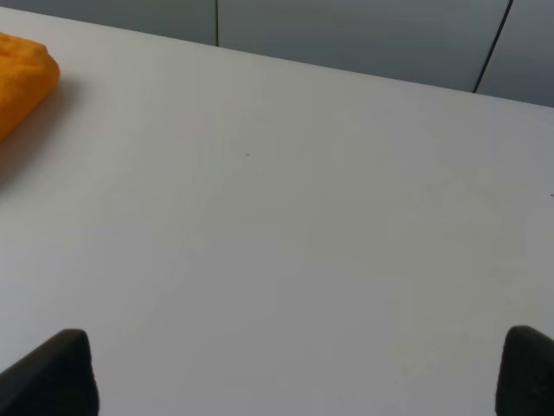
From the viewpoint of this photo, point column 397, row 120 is 59.6 cm away.
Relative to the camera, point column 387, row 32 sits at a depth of 74.0 cm.
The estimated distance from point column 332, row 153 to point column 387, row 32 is 28.3 cm.
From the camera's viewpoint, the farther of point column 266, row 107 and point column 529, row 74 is point column 529, row 74.
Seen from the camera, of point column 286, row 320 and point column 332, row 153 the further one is point column 332, row 153.
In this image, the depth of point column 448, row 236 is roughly 49.4 cm.
